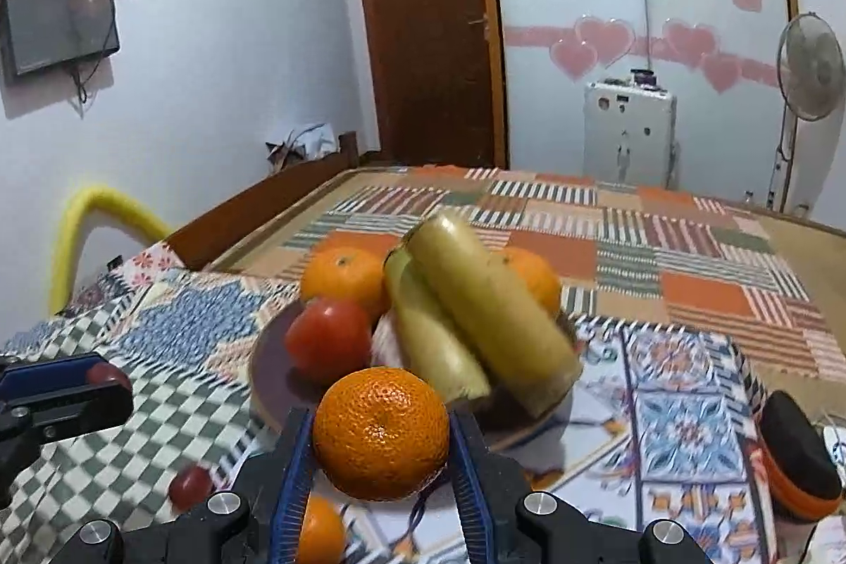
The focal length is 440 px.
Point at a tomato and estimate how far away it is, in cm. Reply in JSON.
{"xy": [328, 336], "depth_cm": 22.7}
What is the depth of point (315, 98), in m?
2.219
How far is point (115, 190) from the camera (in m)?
1.193
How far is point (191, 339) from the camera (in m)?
0.330
